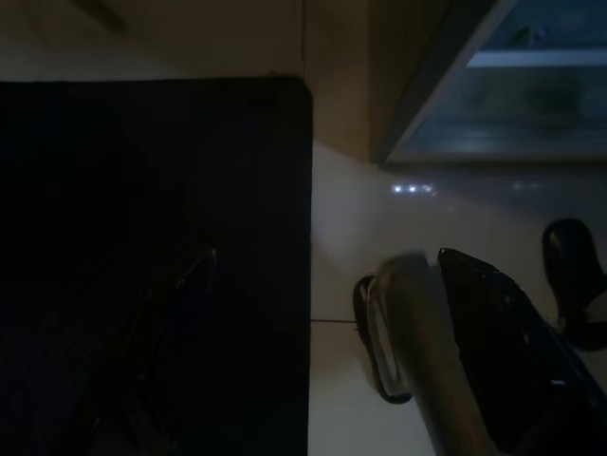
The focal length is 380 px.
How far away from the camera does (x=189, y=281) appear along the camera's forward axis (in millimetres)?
90

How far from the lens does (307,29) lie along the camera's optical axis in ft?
2.10

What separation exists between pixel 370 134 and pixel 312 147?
0.09m

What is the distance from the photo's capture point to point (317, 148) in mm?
610

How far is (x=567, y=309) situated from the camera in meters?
0.57

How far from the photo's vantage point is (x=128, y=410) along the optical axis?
68mm

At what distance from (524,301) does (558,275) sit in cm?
59.7

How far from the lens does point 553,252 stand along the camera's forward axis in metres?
0.58

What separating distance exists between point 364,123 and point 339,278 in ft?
0.82

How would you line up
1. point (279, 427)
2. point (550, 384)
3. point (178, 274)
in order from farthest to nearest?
1. point (279, 427)
2. point (178, 274)
3. point (550, 384)

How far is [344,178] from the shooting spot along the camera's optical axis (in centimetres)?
60.3

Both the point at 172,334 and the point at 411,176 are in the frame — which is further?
the point at 411,176

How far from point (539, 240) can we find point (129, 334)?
0.65 m

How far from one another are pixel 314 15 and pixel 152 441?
697 millimetres

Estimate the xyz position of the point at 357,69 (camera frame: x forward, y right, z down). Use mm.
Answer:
(625, 85, -258)

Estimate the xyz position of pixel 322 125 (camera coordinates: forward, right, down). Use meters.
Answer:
(0.615, 0.028, -0.163)

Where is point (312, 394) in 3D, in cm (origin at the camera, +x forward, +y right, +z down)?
(56.8, 1.1, 24.9)

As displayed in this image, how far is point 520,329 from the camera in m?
0.07

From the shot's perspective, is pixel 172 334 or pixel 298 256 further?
pixel 298 256

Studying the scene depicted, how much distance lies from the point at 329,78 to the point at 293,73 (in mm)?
60

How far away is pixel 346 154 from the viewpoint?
608 mm

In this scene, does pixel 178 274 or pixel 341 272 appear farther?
pixel 341 272

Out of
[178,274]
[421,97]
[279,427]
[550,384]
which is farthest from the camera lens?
[279,427]
